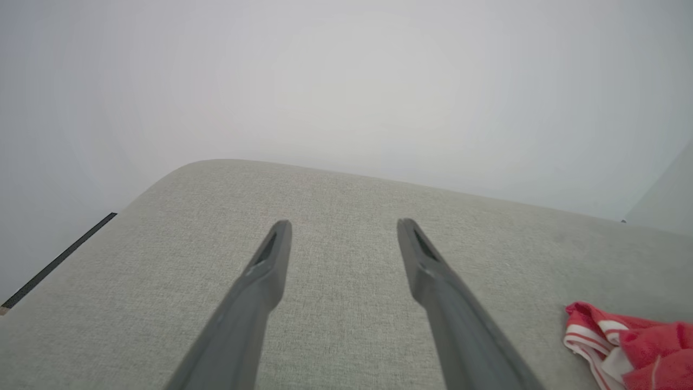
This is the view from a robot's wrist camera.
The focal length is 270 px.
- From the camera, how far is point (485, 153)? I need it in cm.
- 59.6 cm
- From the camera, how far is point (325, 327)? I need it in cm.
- 21.3 cm
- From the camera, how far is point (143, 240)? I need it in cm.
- 27.8 cm
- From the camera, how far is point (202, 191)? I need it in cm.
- 36.8 cm
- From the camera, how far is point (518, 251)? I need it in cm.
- 31.9 cm
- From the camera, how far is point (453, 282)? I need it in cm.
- 7.1 cm
